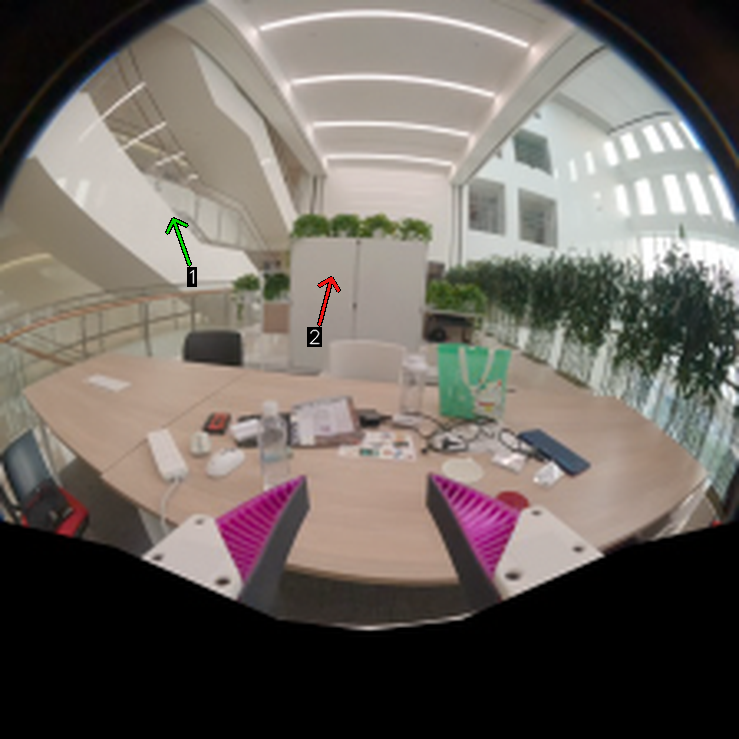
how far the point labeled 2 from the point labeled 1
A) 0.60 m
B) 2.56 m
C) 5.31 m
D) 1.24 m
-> B
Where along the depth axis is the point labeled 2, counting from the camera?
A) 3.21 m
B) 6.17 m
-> A
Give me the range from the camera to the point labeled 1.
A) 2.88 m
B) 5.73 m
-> A
